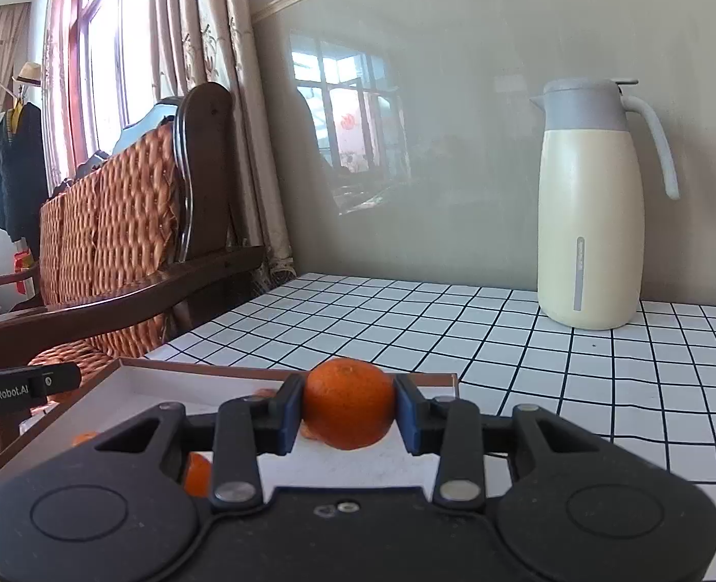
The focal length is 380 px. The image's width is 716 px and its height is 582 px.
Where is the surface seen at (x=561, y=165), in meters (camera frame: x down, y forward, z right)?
(-0.130, 0.341, 0.211)

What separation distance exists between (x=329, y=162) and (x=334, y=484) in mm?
558

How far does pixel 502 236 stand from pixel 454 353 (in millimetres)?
239

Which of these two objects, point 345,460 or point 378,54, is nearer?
point 345,460

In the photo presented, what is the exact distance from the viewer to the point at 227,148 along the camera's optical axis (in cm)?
67.1

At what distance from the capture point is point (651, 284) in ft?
1.363

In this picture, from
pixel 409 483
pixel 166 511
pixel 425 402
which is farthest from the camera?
pixel 409 483

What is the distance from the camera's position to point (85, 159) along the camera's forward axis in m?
1.515

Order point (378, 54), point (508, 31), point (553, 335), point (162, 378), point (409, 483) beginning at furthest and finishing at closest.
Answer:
1. point (378, 54)
2. point (508, 31)
3. point (553, 335)
4. point (162, 378)
5. point (409, 483)

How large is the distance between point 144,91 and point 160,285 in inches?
40.33

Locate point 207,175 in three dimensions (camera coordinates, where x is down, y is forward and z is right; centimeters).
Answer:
(-21.1, 64.0, -27.5)

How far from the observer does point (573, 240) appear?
0.347m

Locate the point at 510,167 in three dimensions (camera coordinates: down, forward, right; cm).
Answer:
(-17.3, 48.9, 21.5)

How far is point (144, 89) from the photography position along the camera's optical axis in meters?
1.085

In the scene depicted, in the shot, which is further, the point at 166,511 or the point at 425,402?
the point at 425,402

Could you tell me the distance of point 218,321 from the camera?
53.8 centimetres

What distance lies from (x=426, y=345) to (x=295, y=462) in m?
0.200

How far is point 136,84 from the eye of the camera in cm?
110.6

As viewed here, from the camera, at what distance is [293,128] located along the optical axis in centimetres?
67.3

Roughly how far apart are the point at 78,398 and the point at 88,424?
0.026m

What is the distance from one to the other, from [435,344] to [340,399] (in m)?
0.293

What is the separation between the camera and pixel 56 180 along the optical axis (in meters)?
1.407

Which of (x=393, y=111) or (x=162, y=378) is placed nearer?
(x=162, y=378)
